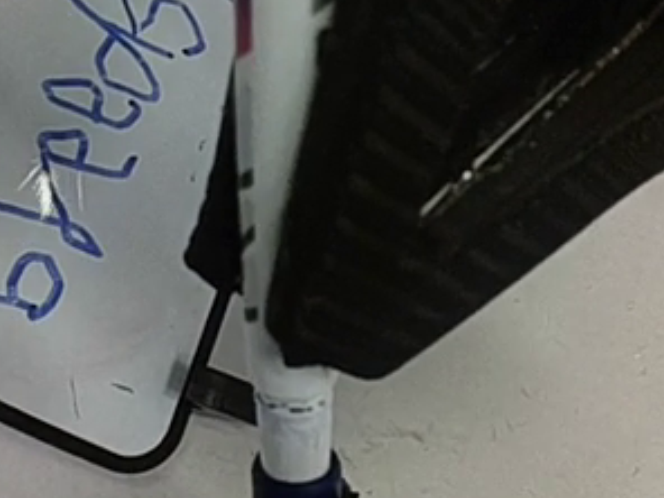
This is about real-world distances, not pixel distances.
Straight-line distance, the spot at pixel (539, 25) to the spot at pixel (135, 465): 202 mm.
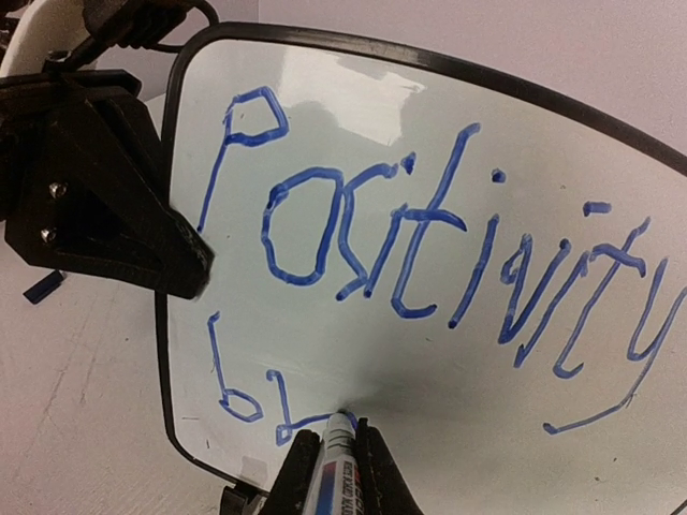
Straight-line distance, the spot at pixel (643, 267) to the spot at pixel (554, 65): 375 mm.
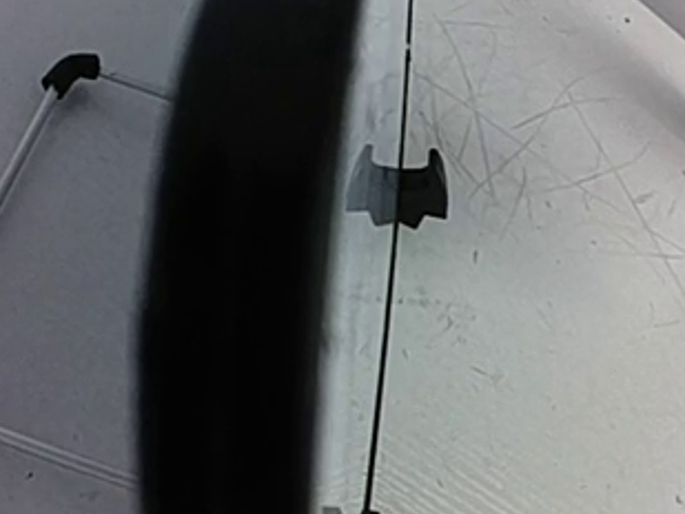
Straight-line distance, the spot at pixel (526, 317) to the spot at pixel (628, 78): 280 mm.
